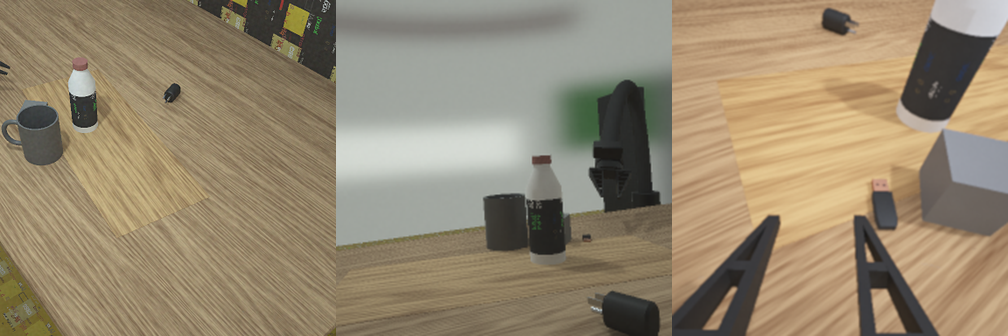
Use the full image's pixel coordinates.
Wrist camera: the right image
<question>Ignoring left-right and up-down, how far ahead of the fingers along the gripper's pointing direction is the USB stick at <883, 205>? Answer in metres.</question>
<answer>approx. 0.072 m</answer>
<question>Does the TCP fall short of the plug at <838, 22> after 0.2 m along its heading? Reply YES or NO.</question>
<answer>YES</answer>
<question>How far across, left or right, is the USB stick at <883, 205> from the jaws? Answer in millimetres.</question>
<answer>40 mm right</answer>
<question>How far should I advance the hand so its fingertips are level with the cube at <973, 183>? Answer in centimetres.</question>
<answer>approx. 5.3 cm</answer>
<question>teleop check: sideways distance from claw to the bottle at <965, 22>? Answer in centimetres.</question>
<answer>9.8 cm right</answer>
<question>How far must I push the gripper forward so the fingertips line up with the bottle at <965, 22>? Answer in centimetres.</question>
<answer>approx. 12.4 cm</answer>
